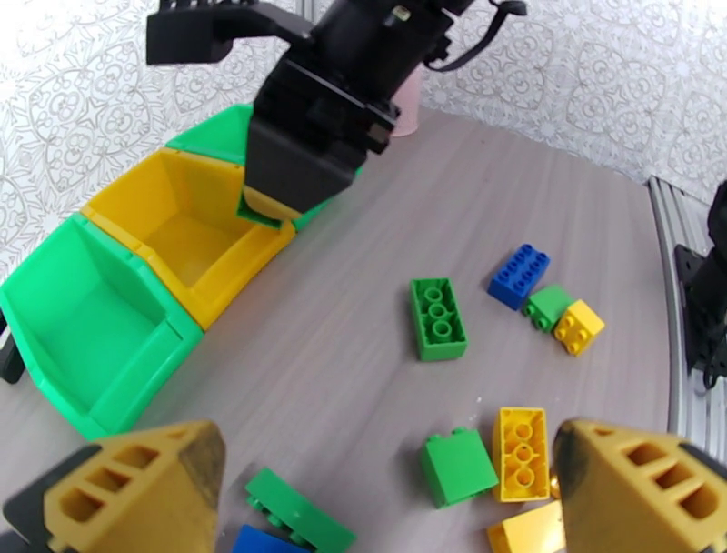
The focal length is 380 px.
The way the yellow lego at (579,325) must go, vertically in the frame, to land at the green brick at (455,461) is down.
Left/right direction to push the yellow lego at (579,325) to the blue lego at (253,540): left.
toward the blue lego at (253,540), the camera-relative depth direction for the yellow lego at (579,325): closer
